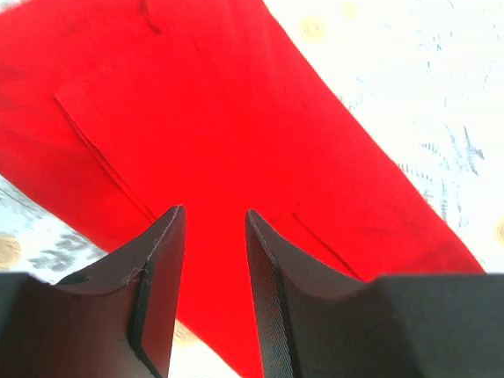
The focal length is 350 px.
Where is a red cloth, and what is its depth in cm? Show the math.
Location: (143, 89)
Edges: (103, 247), (317, 74)
Apparent size = √((317 - 103)² + (247 - 74)²) = 275 px
Actual size ≈ 23.7 cm
Depth = focal length × actual size / apparent size = 350 × 23.7 / 275 = 30.2 cm
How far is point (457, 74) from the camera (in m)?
0.35
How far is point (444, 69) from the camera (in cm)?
34.7
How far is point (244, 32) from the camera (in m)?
0.29
